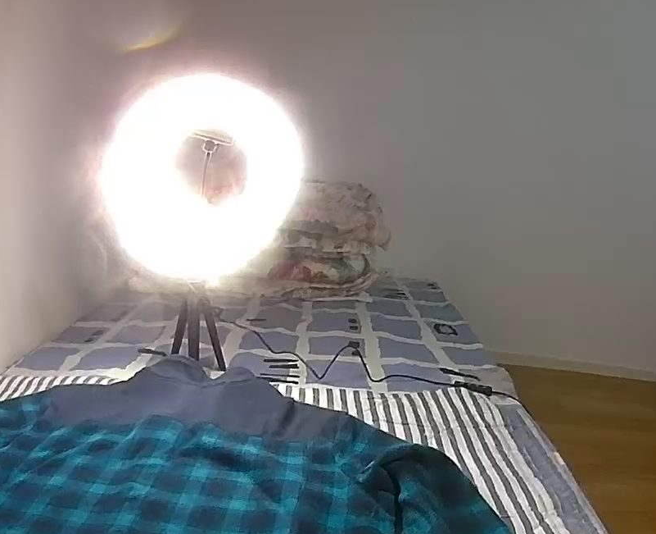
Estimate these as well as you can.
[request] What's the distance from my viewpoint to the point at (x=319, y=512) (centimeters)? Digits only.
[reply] 45.0
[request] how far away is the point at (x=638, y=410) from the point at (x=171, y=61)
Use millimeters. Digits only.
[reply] 2070
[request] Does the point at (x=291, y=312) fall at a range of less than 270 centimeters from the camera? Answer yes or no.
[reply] Yes
